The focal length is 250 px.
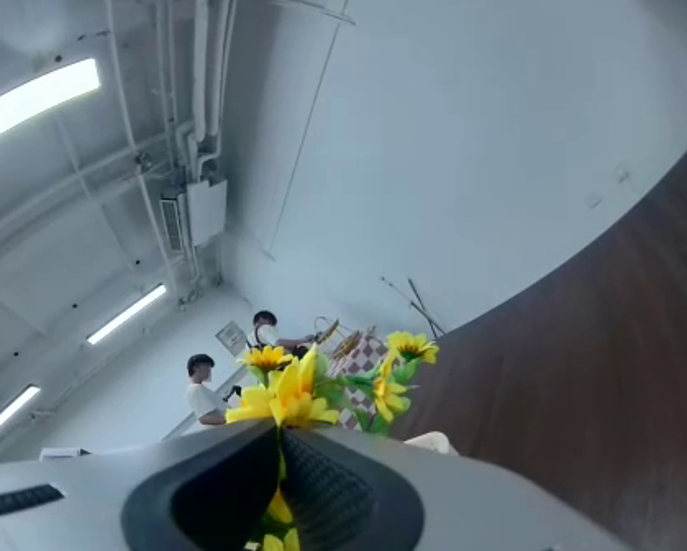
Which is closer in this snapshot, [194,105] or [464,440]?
[464,440]

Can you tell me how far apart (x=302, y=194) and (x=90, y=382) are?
4083mm

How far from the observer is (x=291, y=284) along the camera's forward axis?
3.06 metres

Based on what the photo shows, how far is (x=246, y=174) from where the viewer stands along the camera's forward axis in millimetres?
2324

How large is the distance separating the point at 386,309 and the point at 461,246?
0.97m

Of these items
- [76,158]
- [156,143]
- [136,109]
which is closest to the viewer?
[76,158]

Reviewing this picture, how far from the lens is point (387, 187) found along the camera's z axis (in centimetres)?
171.2

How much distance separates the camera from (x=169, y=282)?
119.27 inches

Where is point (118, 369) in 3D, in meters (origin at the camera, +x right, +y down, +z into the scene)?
(-3.332, 1.432, 2.612)

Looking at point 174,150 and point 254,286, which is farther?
point 254,286

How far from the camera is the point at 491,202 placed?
1405mm

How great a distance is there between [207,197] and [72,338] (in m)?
2.63

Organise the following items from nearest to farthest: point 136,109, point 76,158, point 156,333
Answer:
point 76,158 → point 136,109 → point 156,333

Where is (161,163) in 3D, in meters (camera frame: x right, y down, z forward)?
(-1.629, -1.102, 1.816)

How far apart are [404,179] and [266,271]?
7.183ft

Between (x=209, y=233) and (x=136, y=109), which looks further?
(x=209, y=233)

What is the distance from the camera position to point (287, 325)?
3793 millimetres

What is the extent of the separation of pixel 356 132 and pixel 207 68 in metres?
1.11

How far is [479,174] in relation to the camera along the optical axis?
53.24 inches

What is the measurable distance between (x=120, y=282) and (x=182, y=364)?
5.271 feet

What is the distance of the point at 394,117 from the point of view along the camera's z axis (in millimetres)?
1401

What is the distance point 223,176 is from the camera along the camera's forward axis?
2497 millimetres

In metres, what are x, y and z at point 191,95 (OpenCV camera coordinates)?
(-1.270, -1.677, 1.708)
